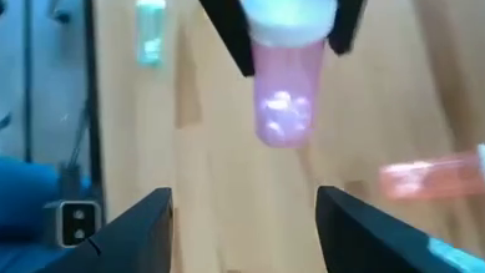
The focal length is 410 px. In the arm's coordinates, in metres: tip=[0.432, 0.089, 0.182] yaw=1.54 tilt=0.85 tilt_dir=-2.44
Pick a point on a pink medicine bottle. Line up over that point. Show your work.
Pink medicine bottle: at (463, 175)
Spot straight below the gripper: (406, 218)
Gap right in the picture ~ 0.034 m
Gap up in the picture ~ 0.025 m
Picture right, in the arm's axes = (cos(yaw), sin(yaw)) = (cos(1.54), sin(1.54)) = (0.031, 1.000)
Picture up, in the arm's axes = (-sin(yaw), cos(yaw)) = (-1.000, 0.031)
Move = gap right * picture right + gap up * picture up = 0.034 * (0.031, 1.000) + 0.025 * (-1.000, 0.031) = (-0.024, 0.035) m
New position = tip + move = (0.432, 0.089) + (-0.024, 0.035) = (0.408, 0.124) m
Distance to move = sqrt((-0.024)**2 + 0.035**2) = 0.042 m
Lined up to begin with (within 0.02 m)? 0.042 >= 0.02, so no
